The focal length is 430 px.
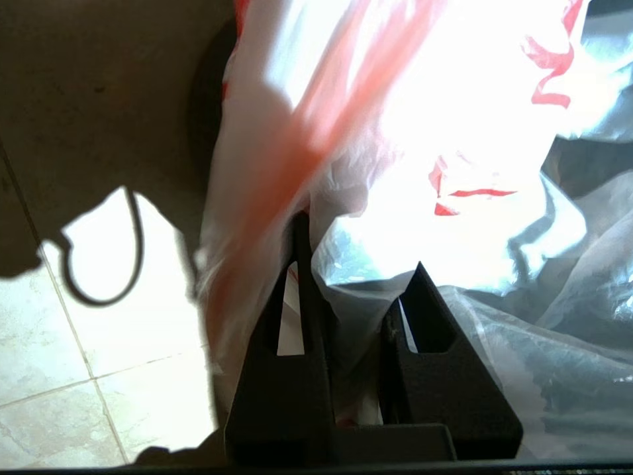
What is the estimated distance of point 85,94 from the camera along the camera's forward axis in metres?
0.321

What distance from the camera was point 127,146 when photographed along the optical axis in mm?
346

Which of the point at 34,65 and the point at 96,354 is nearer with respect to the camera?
the point at 34,65

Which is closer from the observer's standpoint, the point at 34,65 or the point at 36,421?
the point at 34,65

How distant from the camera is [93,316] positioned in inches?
15.09

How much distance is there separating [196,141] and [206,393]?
269mm

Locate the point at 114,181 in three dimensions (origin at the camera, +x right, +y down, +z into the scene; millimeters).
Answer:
(-167, -46, 350)

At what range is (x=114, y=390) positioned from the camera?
418 millimetres

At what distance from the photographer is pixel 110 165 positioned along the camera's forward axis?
345 millimetres

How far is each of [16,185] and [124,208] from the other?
0.259 feet

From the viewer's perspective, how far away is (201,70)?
35.1 cm

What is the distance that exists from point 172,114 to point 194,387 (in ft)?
0.920

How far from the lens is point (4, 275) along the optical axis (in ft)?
1.115

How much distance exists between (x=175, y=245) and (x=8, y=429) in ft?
0.766

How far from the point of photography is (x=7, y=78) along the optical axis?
298mm

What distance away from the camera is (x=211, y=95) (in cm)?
36.1

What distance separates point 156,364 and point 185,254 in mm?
121

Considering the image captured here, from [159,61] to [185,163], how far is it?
0.083m

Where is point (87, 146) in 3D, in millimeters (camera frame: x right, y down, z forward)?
(-180, -72, 333)

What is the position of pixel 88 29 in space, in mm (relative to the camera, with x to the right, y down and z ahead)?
(-166, -151, 309)
